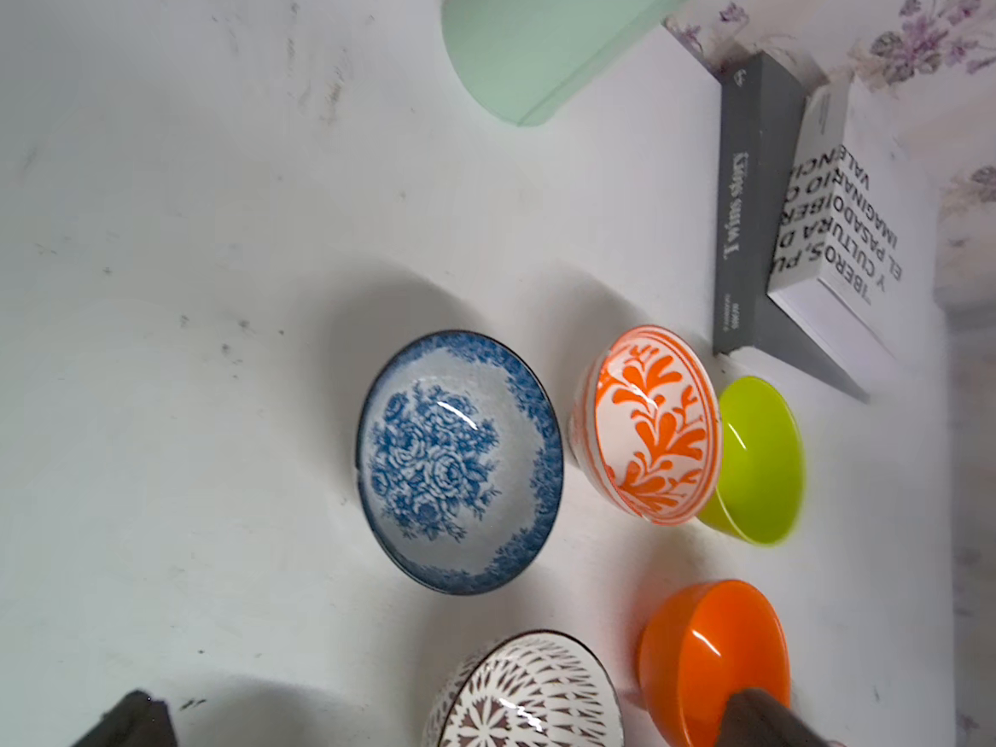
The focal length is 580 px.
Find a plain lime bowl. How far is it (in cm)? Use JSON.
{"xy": [754, 509], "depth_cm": 43.7}
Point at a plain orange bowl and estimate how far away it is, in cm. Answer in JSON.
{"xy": [713, 637], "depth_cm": 39.6}
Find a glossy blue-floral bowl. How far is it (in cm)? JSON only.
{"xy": [457, 462], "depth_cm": 32.6}
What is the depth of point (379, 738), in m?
0.293
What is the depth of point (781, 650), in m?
0.380
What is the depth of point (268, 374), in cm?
29.1
